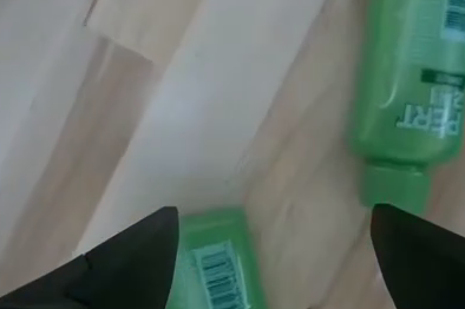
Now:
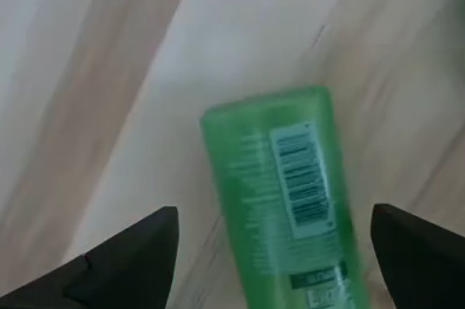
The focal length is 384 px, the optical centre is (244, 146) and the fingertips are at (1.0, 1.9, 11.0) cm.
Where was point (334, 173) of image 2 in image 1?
[250, 281]
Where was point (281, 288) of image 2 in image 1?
out of view
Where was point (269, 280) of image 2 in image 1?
out of view
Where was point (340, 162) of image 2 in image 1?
[256, 271]
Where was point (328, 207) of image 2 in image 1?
out of view
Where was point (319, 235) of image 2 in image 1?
out of view
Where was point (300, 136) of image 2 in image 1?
[220, 253]
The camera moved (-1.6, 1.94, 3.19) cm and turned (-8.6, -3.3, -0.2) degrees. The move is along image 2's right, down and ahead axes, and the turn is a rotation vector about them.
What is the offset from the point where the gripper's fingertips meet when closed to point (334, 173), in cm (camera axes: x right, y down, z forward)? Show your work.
Match in image 1: (250, 281)
Lens distortion: small
With the camera's turn undone = (250, 281) rotated by (8.6, 3.3, 0.2) degrees = (271, 219)
Shift in x = 271 - 334 = -63 px
Pixels from centre = 271 - 244 = 27 px
Depth = (focal length · move right - pixels from centre · move ahead) / shift = (384 · (-1.6) - 27 · 3.19) / (-63) = (-614.4 - 86.13) / (-63) = -700.53 / (-63) = 11.1 cm
Right of the camera = (x - centre x) · depth / focal length = (334 - 244) · 11.1 / 384 = 2.6 cm
Down from the camera = (y - centre y) · depth / focal length = (173 - 146) · 11.1 / 384 = 0.8 cm
Offset = (right, down, depth) - fingertips = (2.6, 0.8, 11.1) - (1.0, 1.9, 11.0) = (1.6, -1.1, 0.1) cm
Between the fingers? maybe
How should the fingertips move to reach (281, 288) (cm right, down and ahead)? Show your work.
Match in image 1: out of view, so can't triangulate
Depth ≈ 11.1 cm
Right of the camera = (x - centre x) · depth / focal length = (281 - 244) · 11.1 / 384 = 1.1 cm
Down from the camera = (y - centre y) · depth / focal length = (288 - 146) · 11.1 / 384 = 4.1 cm
Offset = (right, down, depth) - fingertips = (1.1, 4.1, 11.1) - (1.0, 1.9, 11.0) = (0.1, 2.2, 0.1) cm
Between the fingers? no
